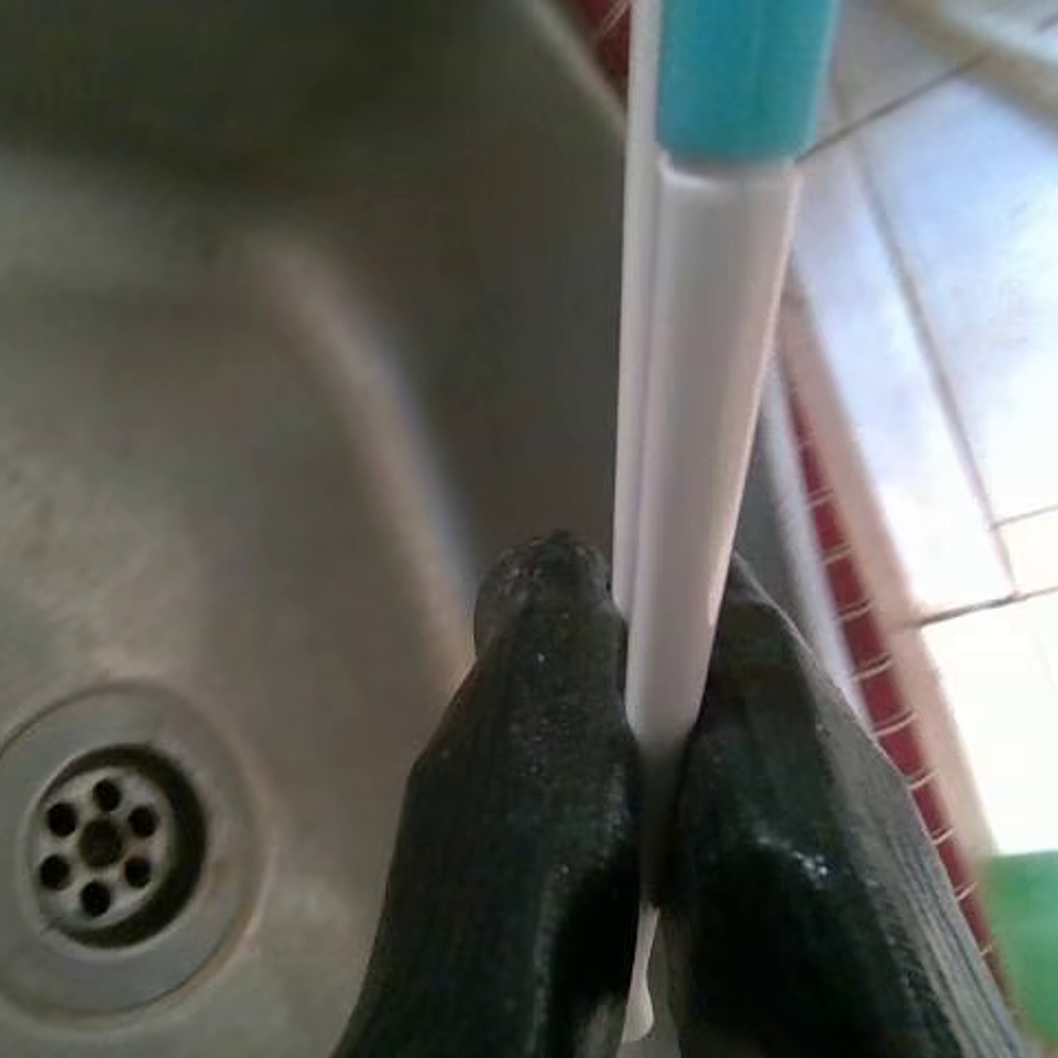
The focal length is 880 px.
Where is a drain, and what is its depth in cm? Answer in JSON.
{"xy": [104, 858], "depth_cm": 24.1}
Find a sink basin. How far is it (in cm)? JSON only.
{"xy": [221, 298], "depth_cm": 30.6}
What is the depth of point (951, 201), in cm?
32.7
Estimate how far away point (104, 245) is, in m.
0.271
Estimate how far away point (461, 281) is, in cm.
31.2
